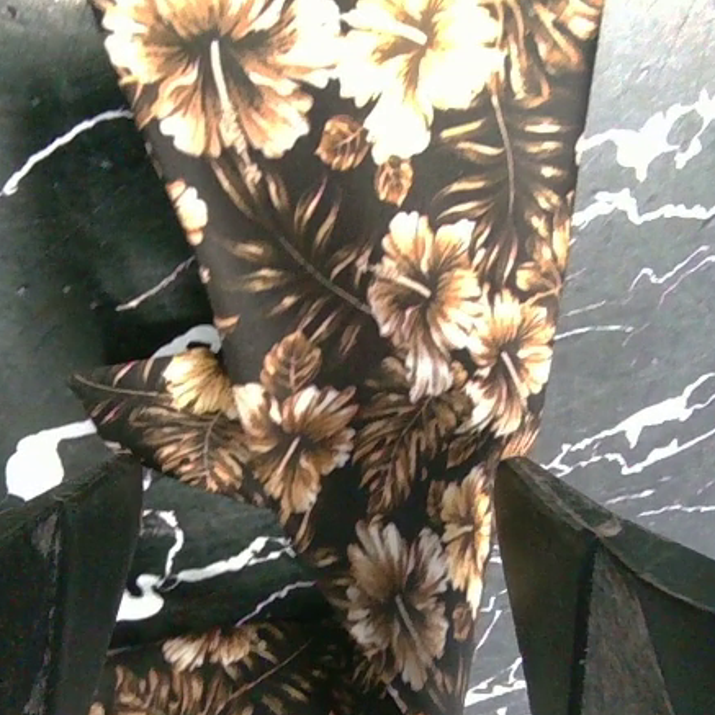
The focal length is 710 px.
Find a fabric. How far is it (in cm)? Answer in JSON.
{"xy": [357, 115], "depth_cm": 10.6}
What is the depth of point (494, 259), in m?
0.129
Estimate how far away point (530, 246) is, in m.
0.128
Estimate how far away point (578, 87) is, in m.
0.114
